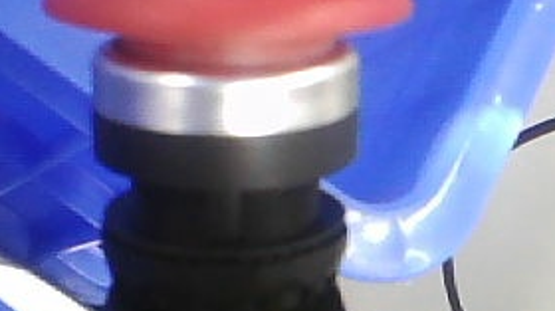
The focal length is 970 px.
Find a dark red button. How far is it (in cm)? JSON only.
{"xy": [193, 6], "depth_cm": 9.5}
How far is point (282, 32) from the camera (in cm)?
9.6
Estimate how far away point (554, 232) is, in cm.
134.3
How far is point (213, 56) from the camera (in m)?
0.098
